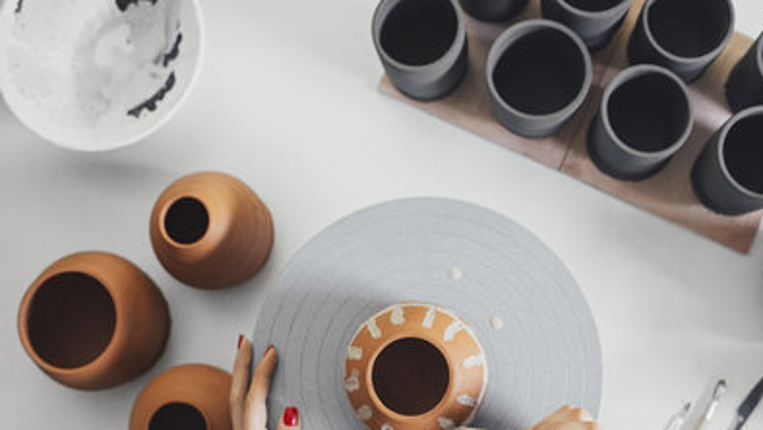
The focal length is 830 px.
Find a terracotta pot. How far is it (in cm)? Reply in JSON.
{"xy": [93, 320], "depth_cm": 77.1}
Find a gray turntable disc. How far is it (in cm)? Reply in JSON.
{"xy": [506, 330], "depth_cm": 67.4}
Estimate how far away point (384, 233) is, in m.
0.681
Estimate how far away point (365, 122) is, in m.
0.801
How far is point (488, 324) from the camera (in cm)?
67.4
